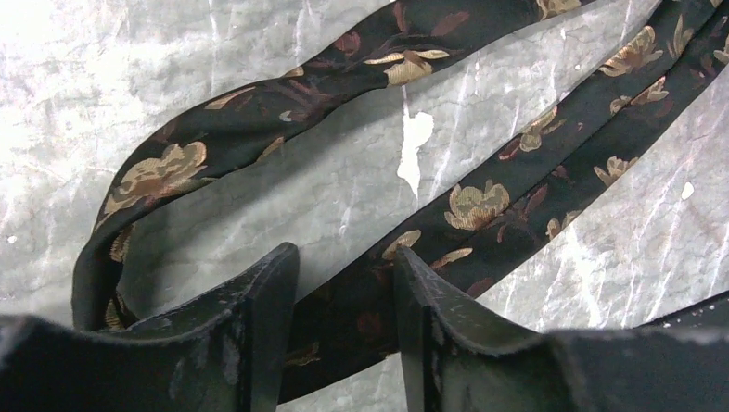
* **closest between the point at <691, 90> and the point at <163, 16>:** The point at <163, 16>
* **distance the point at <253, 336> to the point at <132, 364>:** 0.05 m
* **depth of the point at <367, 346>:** 0.16 m
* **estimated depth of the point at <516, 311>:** 0.20 m
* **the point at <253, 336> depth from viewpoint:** 0.09 m
